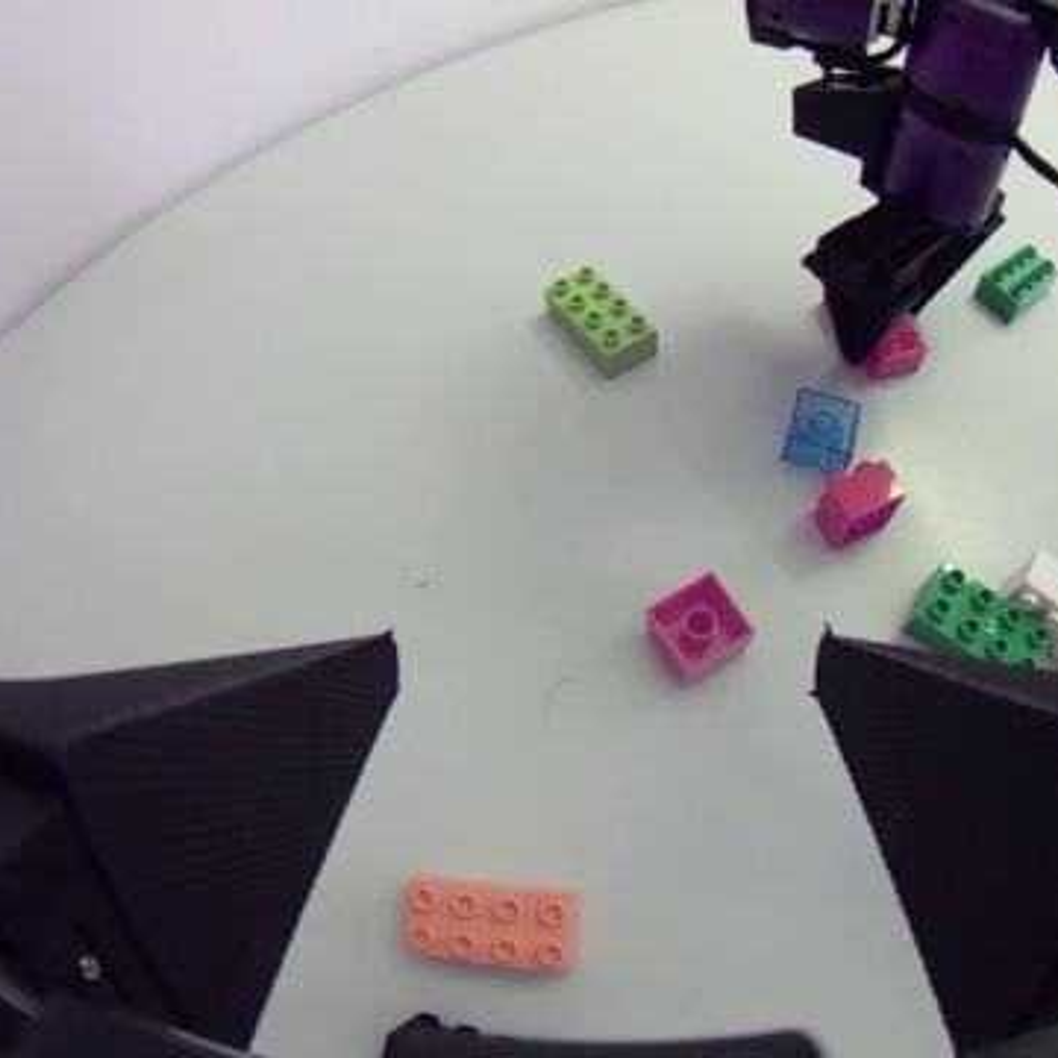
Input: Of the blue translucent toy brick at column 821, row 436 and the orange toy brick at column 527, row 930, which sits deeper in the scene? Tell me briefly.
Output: The farther one is the blue translucent toy brick.
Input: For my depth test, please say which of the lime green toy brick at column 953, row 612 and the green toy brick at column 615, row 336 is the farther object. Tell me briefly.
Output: The green toy brick is deeper.
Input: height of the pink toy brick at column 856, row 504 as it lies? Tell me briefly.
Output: I'd say 31 mm.
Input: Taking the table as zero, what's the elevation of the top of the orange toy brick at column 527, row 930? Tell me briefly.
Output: Its top is 23 mm up.
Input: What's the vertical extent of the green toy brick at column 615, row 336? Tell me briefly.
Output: It's 22 mm tall.
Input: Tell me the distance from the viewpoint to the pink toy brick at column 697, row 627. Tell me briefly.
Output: It's roughly 260 mm from the lens.
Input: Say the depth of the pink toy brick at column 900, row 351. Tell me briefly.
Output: About 319 mm.
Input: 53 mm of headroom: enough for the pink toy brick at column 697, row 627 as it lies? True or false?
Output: True
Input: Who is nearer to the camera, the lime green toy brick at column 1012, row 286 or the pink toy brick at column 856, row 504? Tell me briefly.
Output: The pink toy brick, by the look of it.
